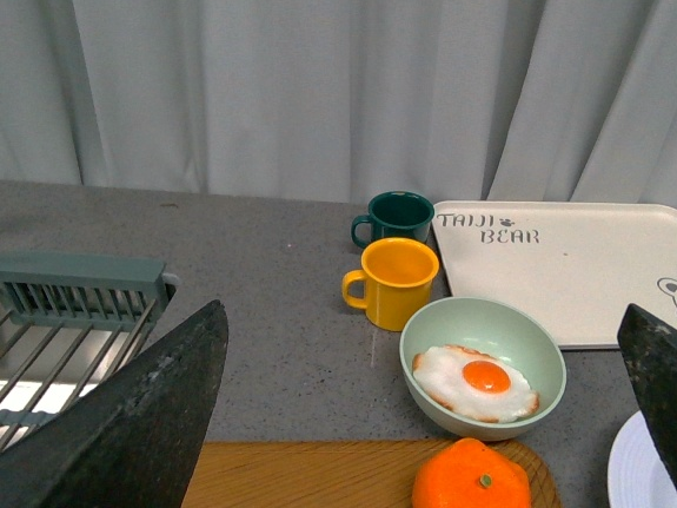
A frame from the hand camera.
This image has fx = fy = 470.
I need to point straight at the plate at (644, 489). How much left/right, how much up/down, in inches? 7.0 in to the right / 10.0 in down.
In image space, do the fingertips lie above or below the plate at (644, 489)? Above.
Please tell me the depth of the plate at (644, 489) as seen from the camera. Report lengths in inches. Approximately 12.9 in.
